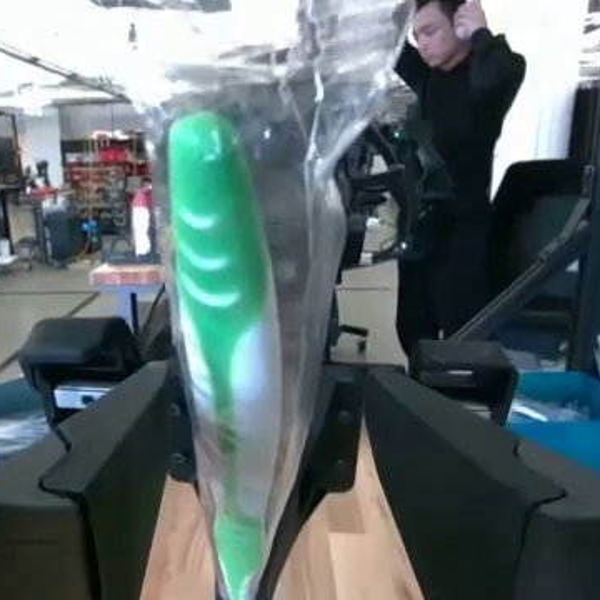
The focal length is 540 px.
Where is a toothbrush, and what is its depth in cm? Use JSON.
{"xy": [224, 280], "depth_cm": 7.1}
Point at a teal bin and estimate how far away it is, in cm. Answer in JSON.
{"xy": [597, 442], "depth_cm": 51.1}
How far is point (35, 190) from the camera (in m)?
5.541
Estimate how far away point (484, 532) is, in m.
0.067
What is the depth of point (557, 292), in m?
0.682
